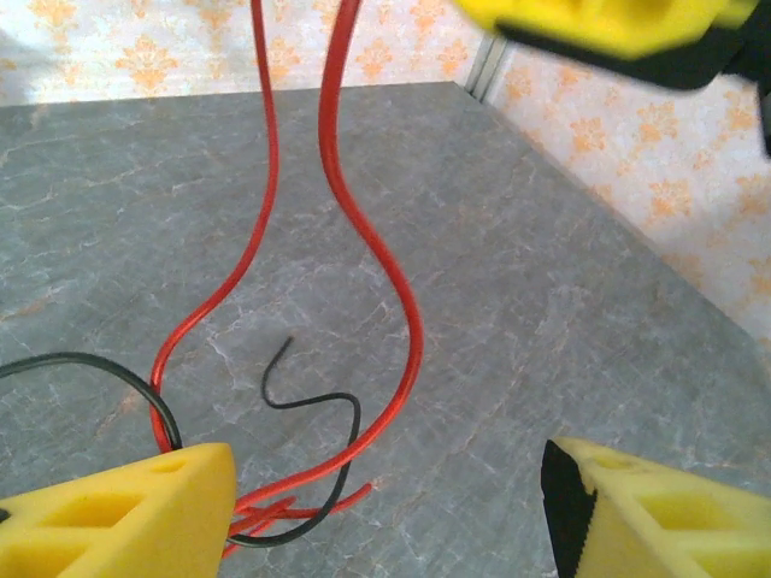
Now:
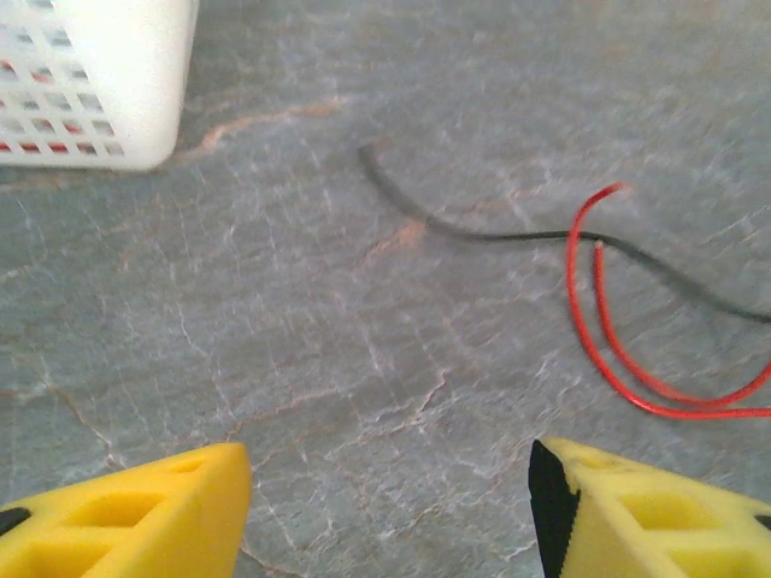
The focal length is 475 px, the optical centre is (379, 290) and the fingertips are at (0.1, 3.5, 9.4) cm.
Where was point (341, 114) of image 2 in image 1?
[56, 305]
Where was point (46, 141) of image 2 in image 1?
out of view
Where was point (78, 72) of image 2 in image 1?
out of view
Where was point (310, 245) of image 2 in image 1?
[44, 441]
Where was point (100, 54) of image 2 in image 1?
out of view
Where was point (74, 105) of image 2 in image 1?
out of view
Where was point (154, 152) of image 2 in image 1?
out of view
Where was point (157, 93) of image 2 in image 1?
out of view
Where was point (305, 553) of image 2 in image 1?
out of view
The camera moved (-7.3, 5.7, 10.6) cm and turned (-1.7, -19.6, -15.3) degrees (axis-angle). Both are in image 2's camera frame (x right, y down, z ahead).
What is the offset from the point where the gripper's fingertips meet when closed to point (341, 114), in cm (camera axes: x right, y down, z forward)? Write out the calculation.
In image 1: (56, 305)
Lens distortion: small
Without the rotation = (56, 305) rotated by (1.7, 19.6, 15.3) degrees = (261, 236)
Disparity in y = 236 − 114 = 122 px
Pixels from centre = 236 − 290 = -54 px
Depth = (focal length × move down − pixels from centre × move ahead) / disparity = (475 × 5.7 − (-54) × 10.6) / 122 = (2707.5 − (-572.4)) / 122 = 3279.9 / 122 = 26.9 cm
Right of the camera = (x − centre x) × depth / focal length = (341 − 379) × 26.9 / 475 = -2.2 cm
Down from the camera = (y − centre y) × depth / focal length = (114 − 290) × 26.9 / 475 = -10.0 cm
Offset = (right, down, depth) − fingertips = (-2.2, -10.0, 26.9) − (0.1, 3.5, 9.4) = (-2.3, -13.5, 17.5) cm
Between the fingers? no
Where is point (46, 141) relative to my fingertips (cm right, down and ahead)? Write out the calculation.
In image 1: out of view, so can't triangulate
Estimated depth ≈ 18.7 cm
Right of the camera ≈ -13.3 cm
Down from the camera ≈ -5.9 cm
Offset = (right, down, depth) − fingertips = (-13.3, -5.9, 18.7) − (0.1, 3.5, 9.4) = (-13.4, -9.4, 9.3) cm
Between the fingers? no
